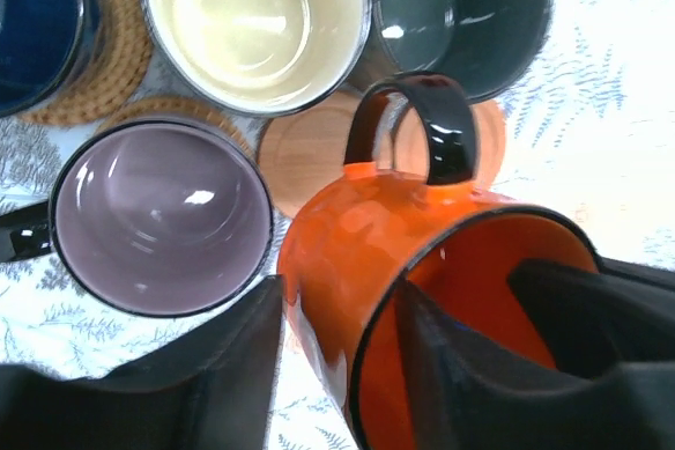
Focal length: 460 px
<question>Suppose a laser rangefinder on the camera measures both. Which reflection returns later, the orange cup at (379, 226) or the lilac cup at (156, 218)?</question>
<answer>the lilac cup</answer>
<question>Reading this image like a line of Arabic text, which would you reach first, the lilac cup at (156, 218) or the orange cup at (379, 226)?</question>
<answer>the orange cup</answer>
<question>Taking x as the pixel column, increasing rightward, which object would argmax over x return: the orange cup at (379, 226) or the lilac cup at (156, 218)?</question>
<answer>the orange cup</answer>
